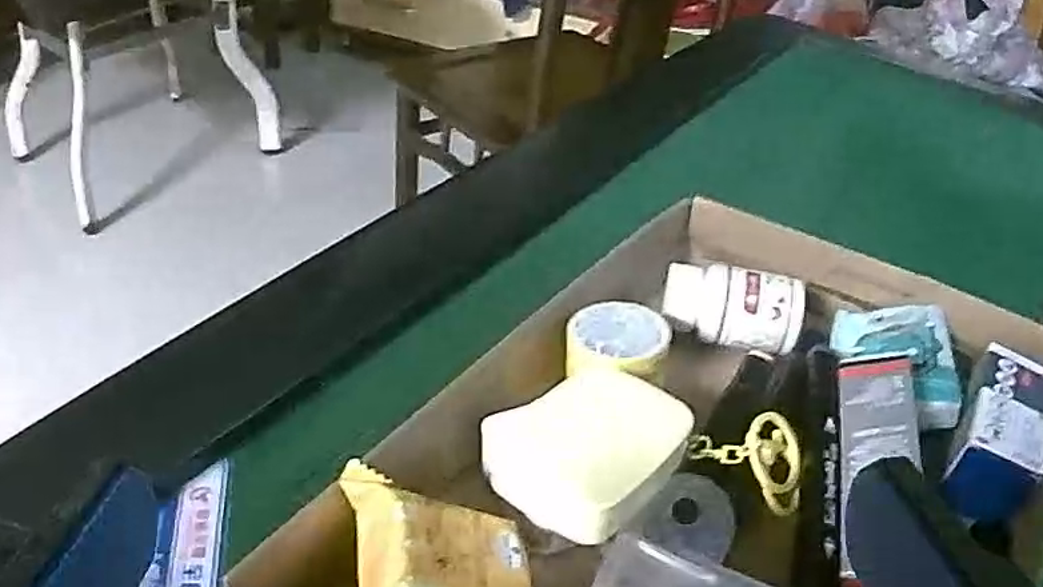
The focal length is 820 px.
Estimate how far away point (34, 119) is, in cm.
210.7
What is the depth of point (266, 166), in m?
1.946
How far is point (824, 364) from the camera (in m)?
0.285
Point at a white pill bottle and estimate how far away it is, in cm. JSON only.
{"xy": [736, 306], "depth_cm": 31.4}
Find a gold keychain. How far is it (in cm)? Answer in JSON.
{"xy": [763, 459], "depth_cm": 25.1}
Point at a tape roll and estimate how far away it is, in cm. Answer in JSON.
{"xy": [619, 346], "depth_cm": 28.1}
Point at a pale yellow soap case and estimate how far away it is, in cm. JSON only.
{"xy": [590, 452], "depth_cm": 23.7}
